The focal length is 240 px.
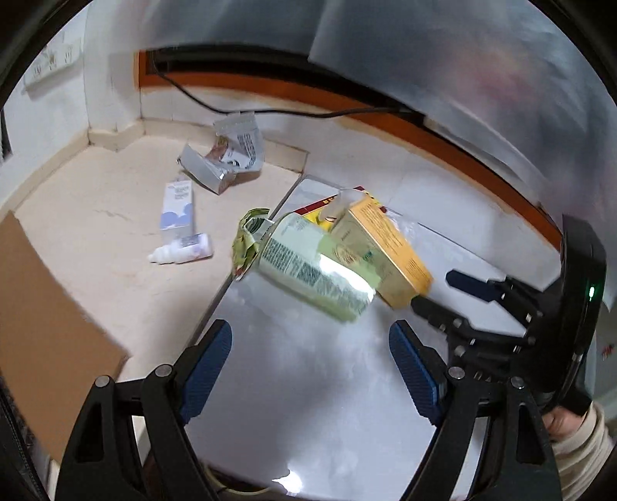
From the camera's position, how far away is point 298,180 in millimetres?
363

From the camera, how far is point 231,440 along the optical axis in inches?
5.48

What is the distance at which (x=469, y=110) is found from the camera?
0.583 ft

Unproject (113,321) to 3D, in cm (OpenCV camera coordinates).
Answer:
(-18.5, 5.8, 16.5)

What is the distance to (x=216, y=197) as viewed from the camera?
0.297 metres

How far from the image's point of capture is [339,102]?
267 millimetres

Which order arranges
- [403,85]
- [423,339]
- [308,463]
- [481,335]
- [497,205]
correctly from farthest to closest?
[497,205], [423,339], [403,85], [308,463], [481,335]

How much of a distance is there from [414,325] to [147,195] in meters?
0.387

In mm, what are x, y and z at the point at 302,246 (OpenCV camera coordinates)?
(-4, -12, 194)

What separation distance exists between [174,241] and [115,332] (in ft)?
0.361

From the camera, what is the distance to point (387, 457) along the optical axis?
0.485 ft

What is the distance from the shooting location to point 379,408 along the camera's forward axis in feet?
0.584

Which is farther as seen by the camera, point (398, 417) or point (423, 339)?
point (423, 339)

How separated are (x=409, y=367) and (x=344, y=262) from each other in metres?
0.122

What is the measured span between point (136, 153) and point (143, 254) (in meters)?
0.276

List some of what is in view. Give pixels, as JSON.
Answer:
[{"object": "cream knitted sleeve", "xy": [582, 449]}]

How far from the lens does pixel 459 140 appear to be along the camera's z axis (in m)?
0.221

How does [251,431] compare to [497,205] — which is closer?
[251,431]
